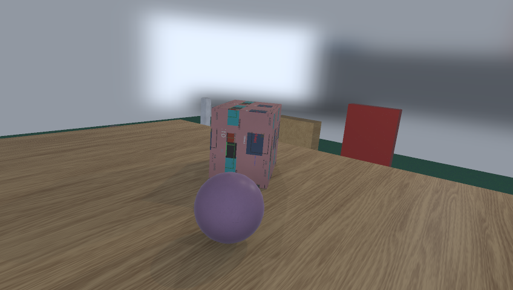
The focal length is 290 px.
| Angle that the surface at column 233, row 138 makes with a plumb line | 0° |
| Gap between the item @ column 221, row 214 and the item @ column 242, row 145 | 8.8 cm |
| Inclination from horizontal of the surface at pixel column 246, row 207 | 65° |
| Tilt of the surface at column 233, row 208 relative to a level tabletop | 64° |
